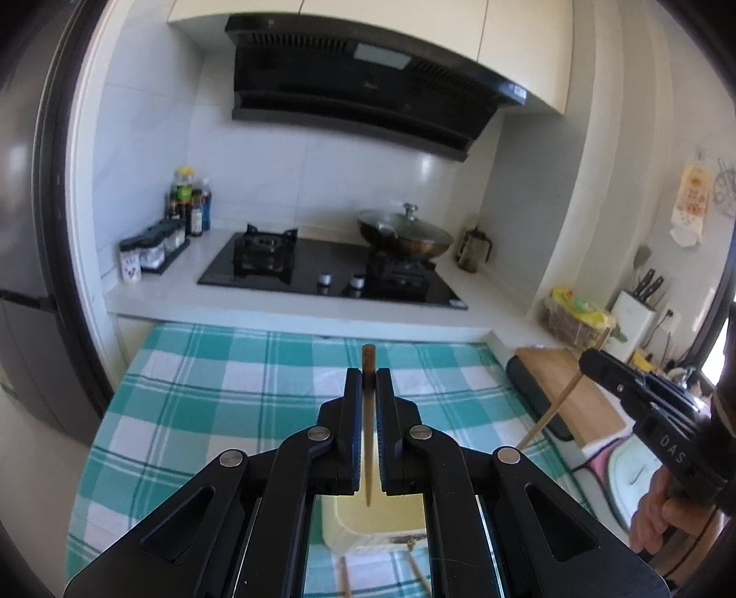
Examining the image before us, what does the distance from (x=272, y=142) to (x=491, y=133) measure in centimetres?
91.4

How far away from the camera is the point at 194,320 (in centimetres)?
56.1

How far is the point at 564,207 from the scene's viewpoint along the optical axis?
2.310 ft

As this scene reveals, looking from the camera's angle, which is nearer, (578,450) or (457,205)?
(578,450)

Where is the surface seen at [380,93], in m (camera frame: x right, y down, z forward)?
(0.047, -0.677, 0.728)

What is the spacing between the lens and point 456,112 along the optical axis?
782 mm

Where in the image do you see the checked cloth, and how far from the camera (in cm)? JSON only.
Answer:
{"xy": [207, 405], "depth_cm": 40.9}

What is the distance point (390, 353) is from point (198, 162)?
3.206 feet

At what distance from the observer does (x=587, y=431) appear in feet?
1.313

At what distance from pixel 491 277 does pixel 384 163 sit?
0.620 metres

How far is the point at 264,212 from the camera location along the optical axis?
101.8cm

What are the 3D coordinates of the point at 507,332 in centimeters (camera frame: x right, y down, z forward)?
(40.2, 8.0, 73.5)

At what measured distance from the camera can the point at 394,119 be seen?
827 millimetres

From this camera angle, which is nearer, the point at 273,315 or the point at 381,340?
the point at 273,315

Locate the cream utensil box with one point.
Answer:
(372, 522)

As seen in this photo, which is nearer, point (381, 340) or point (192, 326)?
point (192, 326)

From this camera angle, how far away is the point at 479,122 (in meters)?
0.806

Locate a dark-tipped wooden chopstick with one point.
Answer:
[368,441]

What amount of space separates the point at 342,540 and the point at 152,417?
35.7 centimetres

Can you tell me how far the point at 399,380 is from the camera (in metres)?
0.577
